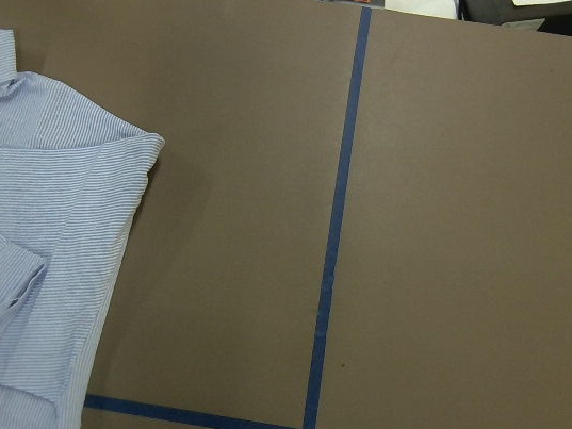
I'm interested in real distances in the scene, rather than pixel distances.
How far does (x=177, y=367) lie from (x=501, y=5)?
49.9cm

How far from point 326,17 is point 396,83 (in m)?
0.097

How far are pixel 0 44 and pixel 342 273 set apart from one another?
0.374m

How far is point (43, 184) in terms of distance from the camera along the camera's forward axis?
0.430m

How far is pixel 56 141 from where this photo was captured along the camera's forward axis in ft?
1.448

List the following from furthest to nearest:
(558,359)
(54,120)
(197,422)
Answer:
(54,120), (558,359), (197,422)

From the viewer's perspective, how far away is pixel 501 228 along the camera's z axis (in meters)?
0.434

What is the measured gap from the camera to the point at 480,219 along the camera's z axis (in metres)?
0.436

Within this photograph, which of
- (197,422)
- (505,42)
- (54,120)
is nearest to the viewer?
(197,422)

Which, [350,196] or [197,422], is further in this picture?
[350,196]

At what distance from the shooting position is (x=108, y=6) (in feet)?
1.579

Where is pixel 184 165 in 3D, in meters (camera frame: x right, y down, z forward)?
(-0.091, -0.044, 0.440)

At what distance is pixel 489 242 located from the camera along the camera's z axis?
43.0 cm

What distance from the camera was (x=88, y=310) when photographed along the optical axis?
394 millimetres

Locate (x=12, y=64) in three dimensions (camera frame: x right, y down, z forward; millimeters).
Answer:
(-251, -138, 446)

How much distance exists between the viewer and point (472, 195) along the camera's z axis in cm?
44.2

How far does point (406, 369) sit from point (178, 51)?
1.157ft

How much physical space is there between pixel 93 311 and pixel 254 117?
0.218m

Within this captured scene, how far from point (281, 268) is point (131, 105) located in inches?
8.12

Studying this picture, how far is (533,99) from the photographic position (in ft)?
1.542

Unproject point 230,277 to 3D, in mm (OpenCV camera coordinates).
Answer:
(-47, 53, 413)

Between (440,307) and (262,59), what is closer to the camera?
(440,307)

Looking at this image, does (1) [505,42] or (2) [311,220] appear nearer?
(2) [311,220]
